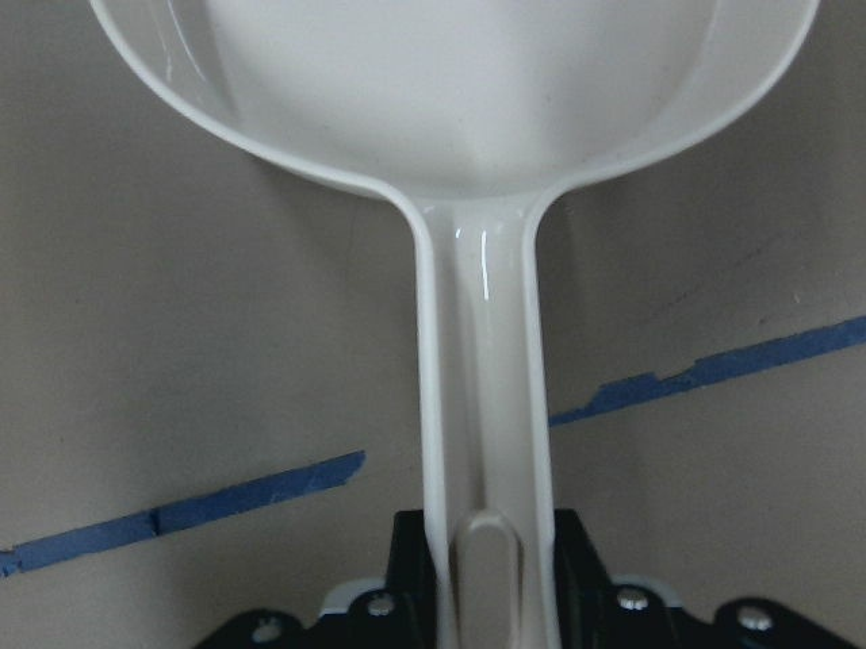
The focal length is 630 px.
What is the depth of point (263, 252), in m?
0.229
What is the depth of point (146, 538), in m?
0.225
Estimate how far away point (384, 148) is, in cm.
22.5
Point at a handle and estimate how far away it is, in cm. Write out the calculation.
Pixel: (489, 494)
Opposite edges: (422, 426), (545, 422)
Size in the image = sqrt((545 - 422)^2 + (426 - 422)^2) = 123 px
Actual size ≈ 2.9 cm
Depth = focal length * actual size / size in the image = 630 * 2.9 / 123 = 14.9 cm
